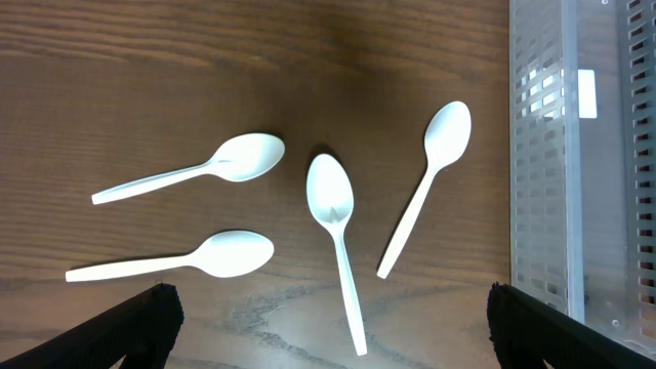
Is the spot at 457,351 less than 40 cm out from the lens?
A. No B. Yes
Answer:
B
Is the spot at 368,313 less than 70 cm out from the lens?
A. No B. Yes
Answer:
B
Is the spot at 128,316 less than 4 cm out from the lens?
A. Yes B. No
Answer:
B
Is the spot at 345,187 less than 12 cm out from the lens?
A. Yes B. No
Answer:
B
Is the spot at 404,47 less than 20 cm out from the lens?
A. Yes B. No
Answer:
B
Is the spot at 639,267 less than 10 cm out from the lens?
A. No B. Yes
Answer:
A
